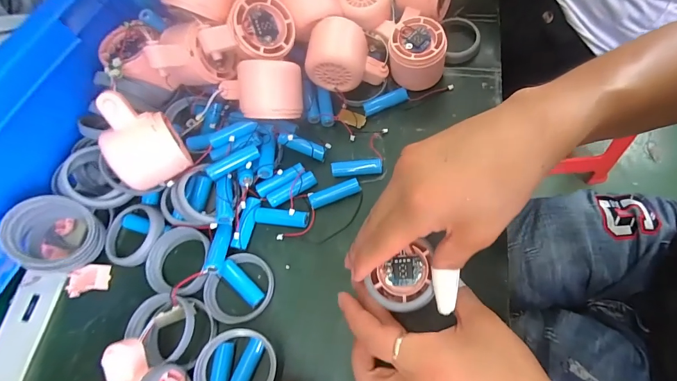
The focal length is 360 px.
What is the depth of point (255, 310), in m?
0.32
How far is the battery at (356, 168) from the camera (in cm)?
35.6
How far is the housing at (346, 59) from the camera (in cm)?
36.9
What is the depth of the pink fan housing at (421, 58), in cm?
37.8
